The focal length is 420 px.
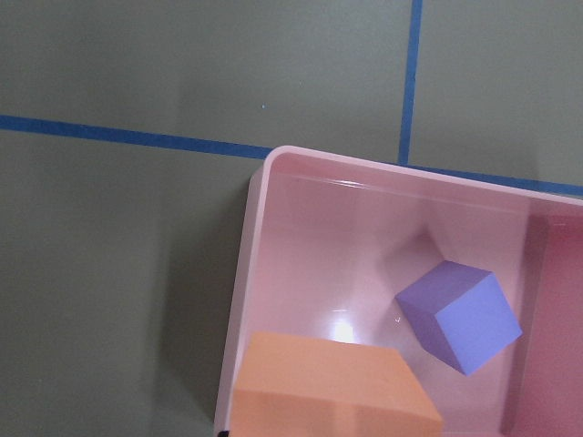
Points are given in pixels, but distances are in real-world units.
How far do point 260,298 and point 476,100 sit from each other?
266 millimetres

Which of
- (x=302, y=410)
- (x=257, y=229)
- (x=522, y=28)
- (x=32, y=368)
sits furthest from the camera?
(x=522, y=28)

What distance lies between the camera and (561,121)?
41.5 centimetres

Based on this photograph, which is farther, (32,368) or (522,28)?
(522,28)

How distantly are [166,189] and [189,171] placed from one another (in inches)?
0.91

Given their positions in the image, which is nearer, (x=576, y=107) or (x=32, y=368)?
(x=32, y=368)

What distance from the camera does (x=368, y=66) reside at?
0.362 m

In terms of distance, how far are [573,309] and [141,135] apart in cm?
41.0

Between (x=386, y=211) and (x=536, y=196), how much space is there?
0.119m

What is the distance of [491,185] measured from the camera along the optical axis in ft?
0.932

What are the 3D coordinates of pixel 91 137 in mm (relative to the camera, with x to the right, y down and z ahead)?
(-148, -61, 314)

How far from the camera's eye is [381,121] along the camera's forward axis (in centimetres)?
36.9

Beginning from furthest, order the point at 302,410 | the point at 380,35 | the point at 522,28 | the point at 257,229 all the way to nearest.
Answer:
the point at 522,28
the point at 380,35
the point at 257,229
the point at 302,410

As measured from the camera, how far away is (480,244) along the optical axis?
1.323 ft

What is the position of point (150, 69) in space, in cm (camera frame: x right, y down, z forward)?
(-10.7, -11.4, 32.0)

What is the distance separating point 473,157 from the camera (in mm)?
394

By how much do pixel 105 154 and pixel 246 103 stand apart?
4.53 inches

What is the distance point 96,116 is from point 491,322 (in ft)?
1.132

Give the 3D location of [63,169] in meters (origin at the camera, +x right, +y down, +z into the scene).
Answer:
(-0.168, -0.037, 0.312)

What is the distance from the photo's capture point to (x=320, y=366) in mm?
148

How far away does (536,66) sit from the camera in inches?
15.84

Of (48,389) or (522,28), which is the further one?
(522,28)

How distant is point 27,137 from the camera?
0.998ft
